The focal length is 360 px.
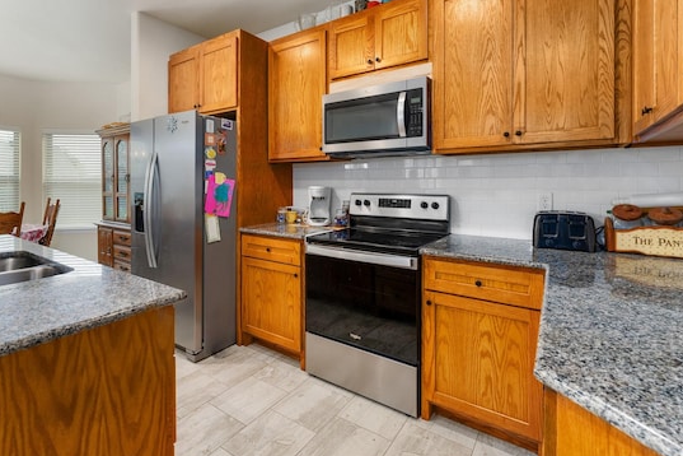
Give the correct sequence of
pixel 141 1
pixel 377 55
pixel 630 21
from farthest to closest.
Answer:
pixel 141 1, pixel 377 55, pixel 630 21

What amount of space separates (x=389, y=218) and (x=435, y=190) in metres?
0.36

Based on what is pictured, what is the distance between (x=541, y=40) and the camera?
69.7 inches

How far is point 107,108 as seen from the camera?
4.75 metres

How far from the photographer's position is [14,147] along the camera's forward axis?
437 centimetres

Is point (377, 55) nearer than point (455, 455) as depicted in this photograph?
No

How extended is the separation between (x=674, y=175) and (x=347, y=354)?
1878mm

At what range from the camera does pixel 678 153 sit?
5.86ft

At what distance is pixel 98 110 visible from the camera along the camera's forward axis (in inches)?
186

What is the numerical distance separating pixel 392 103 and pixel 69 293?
1.81 m

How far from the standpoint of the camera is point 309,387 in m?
2.21

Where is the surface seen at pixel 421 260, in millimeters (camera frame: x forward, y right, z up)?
(1853, 400, -159)

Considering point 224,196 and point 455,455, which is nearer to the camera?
point 455,455

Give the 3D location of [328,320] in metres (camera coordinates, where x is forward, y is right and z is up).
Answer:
(2.21, -0.08, -0.55)

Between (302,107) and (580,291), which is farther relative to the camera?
(302,107)

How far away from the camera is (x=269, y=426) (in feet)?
6.09

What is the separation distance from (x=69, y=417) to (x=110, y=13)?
3266 millimetres

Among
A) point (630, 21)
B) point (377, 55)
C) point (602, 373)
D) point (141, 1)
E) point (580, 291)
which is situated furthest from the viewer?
point (141, 1)

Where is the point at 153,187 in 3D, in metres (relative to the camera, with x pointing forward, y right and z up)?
(2.54, -1.38, 0.30)

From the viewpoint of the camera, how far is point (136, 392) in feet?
3.22

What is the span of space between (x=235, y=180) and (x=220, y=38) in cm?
108

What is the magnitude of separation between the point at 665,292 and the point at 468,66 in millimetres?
1378

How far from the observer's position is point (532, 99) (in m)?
1.81
